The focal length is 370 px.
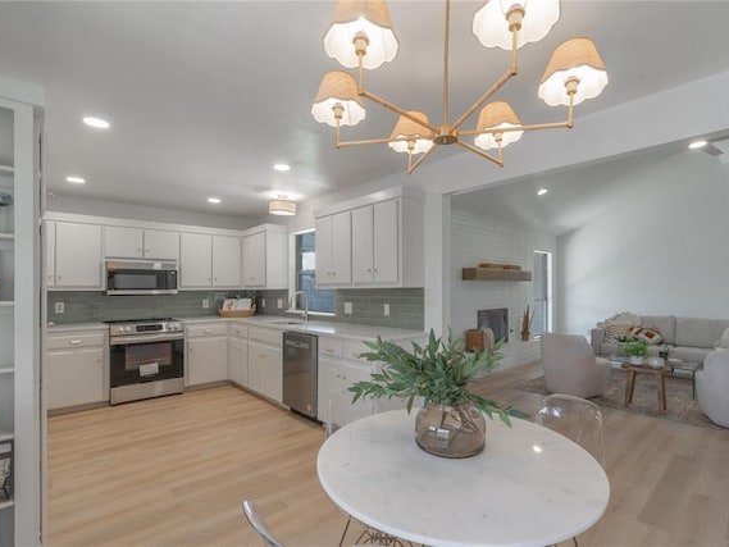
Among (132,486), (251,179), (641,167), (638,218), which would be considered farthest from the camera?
(638,218)

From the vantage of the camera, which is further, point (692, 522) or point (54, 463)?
point (54, 463)

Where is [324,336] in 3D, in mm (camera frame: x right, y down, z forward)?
(-369, 592, 3483)

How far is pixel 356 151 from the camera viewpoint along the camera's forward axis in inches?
126

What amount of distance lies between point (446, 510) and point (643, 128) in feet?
8.00

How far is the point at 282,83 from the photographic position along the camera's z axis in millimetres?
2115

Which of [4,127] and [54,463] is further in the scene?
[54,463]

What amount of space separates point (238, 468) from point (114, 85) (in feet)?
8.63

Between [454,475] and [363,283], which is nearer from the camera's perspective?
[454,475]

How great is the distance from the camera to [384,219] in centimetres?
342

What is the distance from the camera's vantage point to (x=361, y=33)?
1135mm

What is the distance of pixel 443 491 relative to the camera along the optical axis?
1.06m

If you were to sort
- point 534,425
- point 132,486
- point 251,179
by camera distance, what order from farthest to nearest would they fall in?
1. point 251,179
2. point 132,486
3. point 534,425

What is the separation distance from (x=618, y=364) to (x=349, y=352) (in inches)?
204

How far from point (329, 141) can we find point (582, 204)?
5282mm

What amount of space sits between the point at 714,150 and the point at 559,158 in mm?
3383

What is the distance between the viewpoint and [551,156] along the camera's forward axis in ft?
8.38

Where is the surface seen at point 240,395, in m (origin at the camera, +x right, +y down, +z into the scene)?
(-1.55, 1.53, 4.68)

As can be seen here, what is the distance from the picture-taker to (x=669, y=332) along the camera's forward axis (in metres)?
5.91

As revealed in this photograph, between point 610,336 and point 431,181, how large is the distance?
4.89 m

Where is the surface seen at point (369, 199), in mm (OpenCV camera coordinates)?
(55, -724, 3575)

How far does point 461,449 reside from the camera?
1.26 metres

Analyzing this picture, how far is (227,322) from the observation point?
16.7 feet
